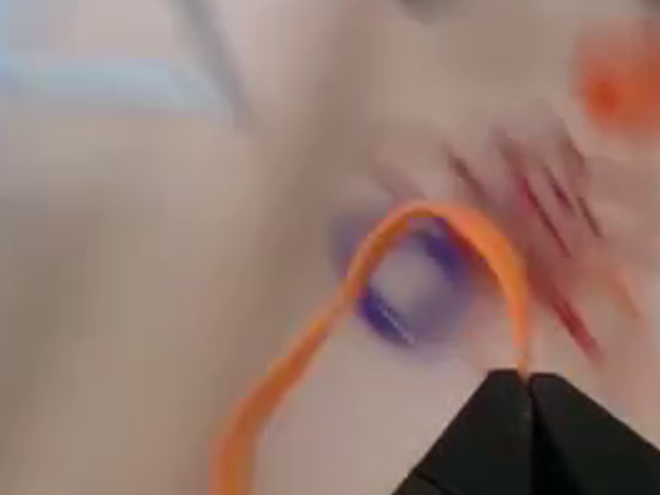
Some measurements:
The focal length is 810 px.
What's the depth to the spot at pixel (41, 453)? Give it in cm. 30.2 centimetres
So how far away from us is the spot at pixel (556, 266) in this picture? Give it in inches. 11.6 inches
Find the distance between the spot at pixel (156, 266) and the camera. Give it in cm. 33.2 centimetres
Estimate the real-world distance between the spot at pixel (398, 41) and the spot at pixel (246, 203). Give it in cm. 10.3 centimetres
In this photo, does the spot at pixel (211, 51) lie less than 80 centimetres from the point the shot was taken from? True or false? True
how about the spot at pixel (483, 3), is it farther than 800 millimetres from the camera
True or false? False
